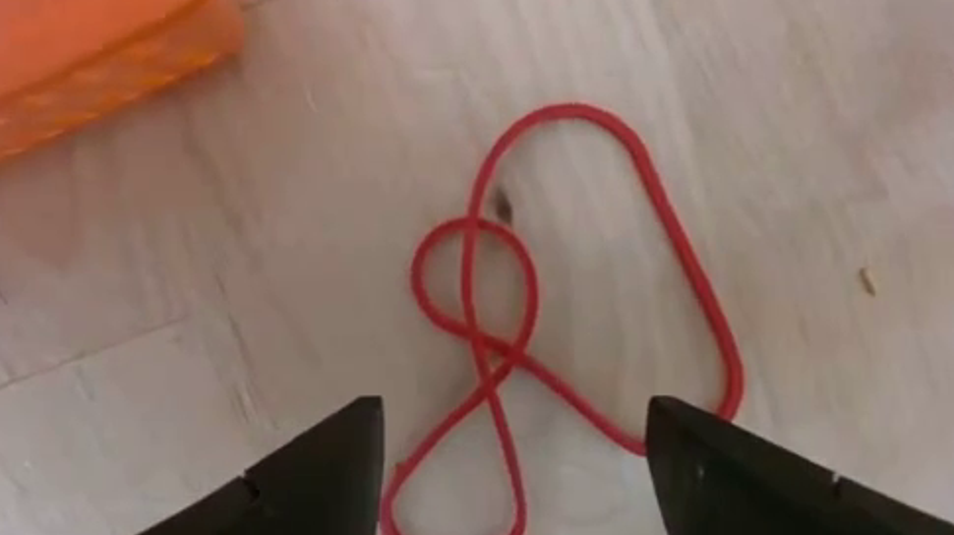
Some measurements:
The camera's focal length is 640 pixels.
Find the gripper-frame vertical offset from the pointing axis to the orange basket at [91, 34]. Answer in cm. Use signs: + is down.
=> -6.2
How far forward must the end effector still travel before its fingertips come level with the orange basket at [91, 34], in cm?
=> 1.1
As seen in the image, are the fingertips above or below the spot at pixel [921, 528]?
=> above
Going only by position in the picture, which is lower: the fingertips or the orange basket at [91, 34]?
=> the fingertips
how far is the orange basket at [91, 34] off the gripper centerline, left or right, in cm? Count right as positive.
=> -6.7
